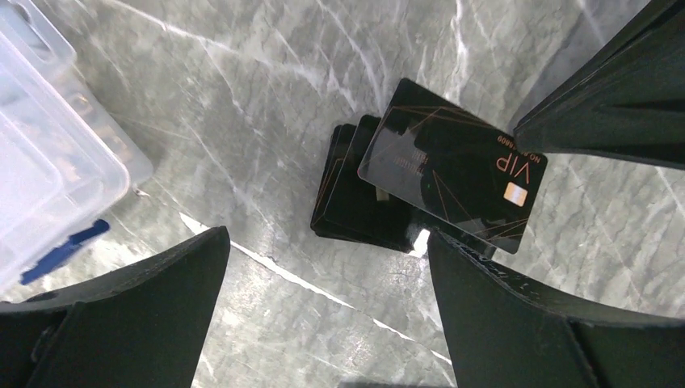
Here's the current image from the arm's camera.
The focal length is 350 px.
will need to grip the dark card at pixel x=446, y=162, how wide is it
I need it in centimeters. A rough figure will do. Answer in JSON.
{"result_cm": 5}

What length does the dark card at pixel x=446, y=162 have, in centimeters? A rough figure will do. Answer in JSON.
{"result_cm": 8}

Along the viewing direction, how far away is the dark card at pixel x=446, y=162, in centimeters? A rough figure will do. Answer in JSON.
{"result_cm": 16}

